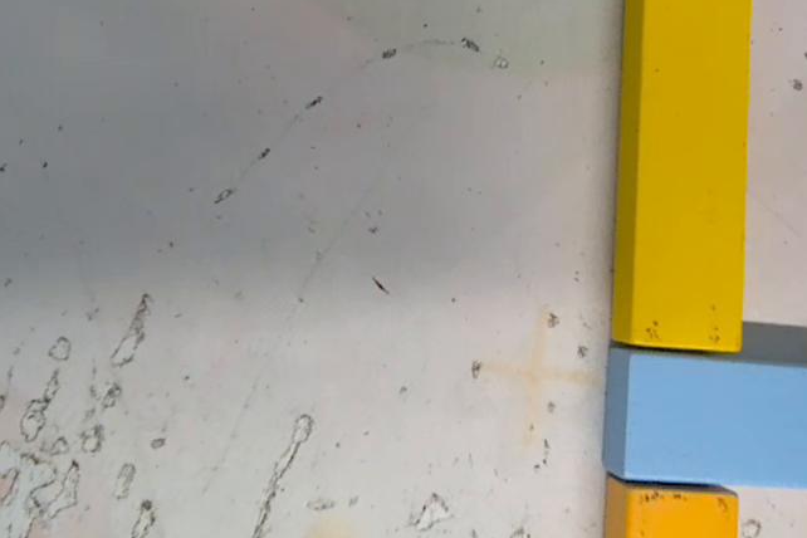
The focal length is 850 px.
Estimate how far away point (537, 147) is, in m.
0.219
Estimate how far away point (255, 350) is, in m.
0.201
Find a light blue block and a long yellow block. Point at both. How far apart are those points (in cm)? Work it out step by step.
Light blue block: at (723, 422), depth ~ 20.5 cm
Long yellow block: at (681, 60), depth ~ 21.3 cm
Difference across the image ~ 8.3 cm
Depth difference = 21.3 - 20.5 = 0.8 cm
Total distance = sqrt(difference across the image**2 + depth difference**2) = sqrt(8.3**2 + 0.8**2) = 8.3 cm
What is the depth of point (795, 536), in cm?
22.2
